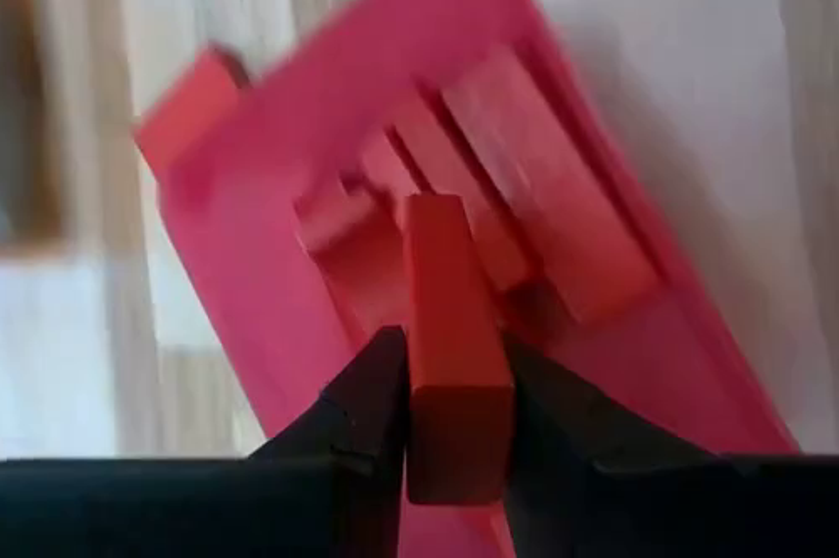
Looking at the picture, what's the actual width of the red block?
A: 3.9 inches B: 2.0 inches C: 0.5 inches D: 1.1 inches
C
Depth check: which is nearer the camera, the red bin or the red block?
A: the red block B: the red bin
A
